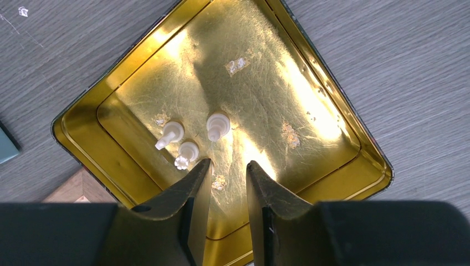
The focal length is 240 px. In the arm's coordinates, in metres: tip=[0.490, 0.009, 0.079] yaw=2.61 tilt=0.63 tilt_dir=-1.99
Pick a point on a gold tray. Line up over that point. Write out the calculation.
Gold tray: at (225, 58)
Spot straight below the gripper: (233, 139)
Gap right in the picture ≈ -0.005 m
Gap up in the picture ≈ 0.066 m
Picture right, in the arm's axes = (cos(yaw), sin(yaw)) = (cos(2.61), sin(2.61)) = (-0.862, 0.507)
Picture up, in the arm's axes = (-sin(yaw), cos(yaw)) = (-0.507, -0.862)
Move = gap right * picture right + gap up * picture up = -0.005 * (-0.862, 0.507) + 0.066 * (-0.507, -0.862) = (-0.029, -0.059) m
Goal = tip + move = (0.490, 0.009) + (-0.029, -0.059) = (0.461, -0.050) m
Distance to move = sqrt((-0.029)^2 + (-0.059)^2) = 0.066 m
Lined up before moving (within 0.02 m)? 0.066 >= 0.02, so no
